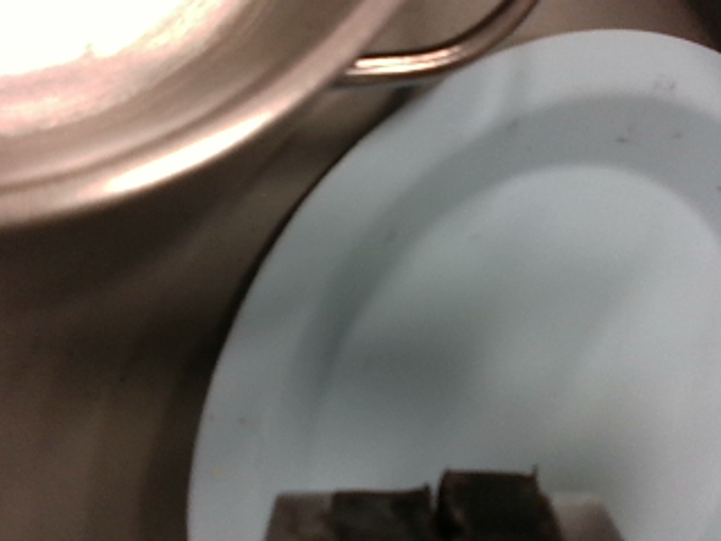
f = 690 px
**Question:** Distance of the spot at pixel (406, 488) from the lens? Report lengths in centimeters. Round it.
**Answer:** 14cm.

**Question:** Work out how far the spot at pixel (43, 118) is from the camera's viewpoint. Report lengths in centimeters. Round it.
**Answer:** 10cm.

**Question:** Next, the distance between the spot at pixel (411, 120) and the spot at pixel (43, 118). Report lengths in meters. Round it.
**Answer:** 0.05m.

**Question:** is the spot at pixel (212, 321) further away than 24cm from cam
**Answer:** No.

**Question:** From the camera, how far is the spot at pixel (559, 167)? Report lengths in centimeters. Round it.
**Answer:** 14cm.

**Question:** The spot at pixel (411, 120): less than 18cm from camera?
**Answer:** Yes.

